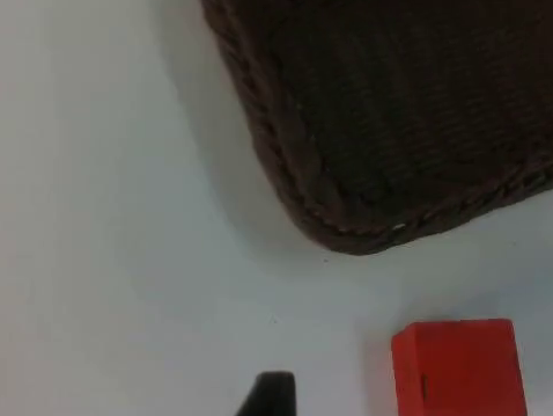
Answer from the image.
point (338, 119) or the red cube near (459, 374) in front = the red cube near (459, 374)
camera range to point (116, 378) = 14.2 inches
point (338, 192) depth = 15.0 inches
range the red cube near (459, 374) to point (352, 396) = 2.5 inches
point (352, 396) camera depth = 14.4 inches
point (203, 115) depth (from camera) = 16.2 inches
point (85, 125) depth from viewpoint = 15.9 inches
